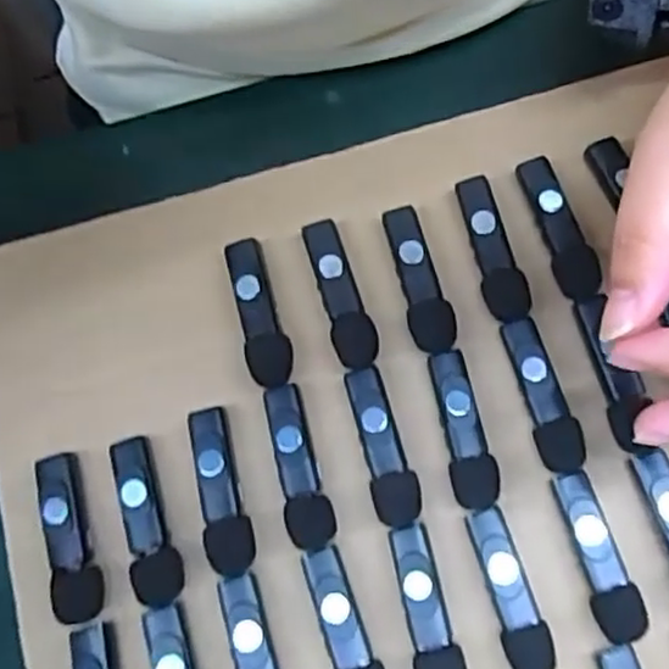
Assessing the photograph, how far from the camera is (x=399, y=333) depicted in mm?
348

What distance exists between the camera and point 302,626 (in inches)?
13.03

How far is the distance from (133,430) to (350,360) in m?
0.097

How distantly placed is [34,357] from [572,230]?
0.236 metres

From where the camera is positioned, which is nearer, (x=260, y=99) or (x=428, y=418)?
(x=428, y=418)

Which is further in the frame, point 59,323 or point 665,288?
point 59,323

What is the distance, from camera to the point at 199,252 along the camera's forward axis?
0.370 meters

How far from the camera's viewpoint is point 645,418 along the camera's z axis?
0.221 metres

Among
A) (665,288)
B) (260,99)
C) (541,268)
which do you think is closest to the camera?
(665,288)

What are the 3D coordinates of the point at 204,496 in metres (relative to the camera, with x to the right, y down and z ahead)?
(-0.051, 0.064, 0.333)

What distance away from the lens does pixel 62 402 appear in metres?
0.357

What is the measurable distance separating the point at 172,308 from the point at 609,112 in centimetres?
21.5

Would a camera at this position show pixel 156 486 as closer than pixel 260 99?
Yes

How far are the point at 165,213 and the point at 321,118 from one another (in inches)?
3.33

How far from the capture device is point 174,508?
1.129ft

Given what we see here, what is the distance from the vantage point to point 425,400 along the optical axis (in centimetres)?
34.3

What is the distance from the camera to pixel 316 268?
34.8cm

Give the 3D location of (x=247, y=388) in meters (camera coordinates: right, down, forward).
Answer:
(-0.037, 0.023, 0.354)

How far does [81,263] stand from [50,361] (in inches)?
1.75

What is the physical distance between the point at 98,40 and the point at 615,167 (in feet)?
0.887

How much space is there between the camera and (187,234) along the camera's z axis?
0.371 m

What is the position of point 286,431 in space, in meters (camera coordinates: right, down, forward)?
(-0.019, 0.039, 0.332)

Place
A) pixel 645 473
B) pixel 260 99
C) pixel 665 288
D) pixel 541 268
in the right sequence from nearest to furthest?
pixel 665 288, pixel 645 473, pixel 541 268, pixel 260 99
